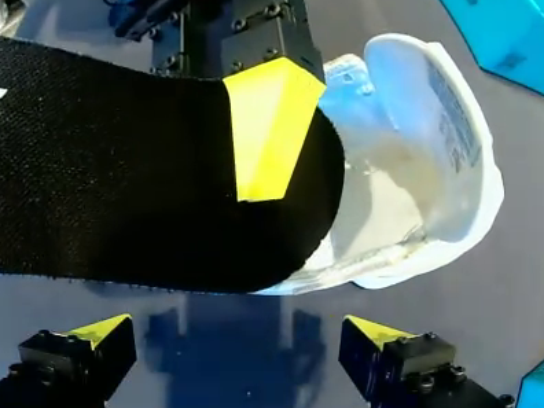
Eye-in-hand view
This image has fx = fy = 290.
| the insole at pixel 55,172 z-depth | 0.043 m |
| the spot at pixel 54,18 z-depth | 0.241 m |
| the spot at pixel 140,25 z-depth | 0.110 m |
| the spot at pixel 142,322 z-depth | 0.187 m |
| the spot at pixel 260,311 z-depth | 0.200 m |
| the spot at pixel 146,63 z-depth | 0.233 m |
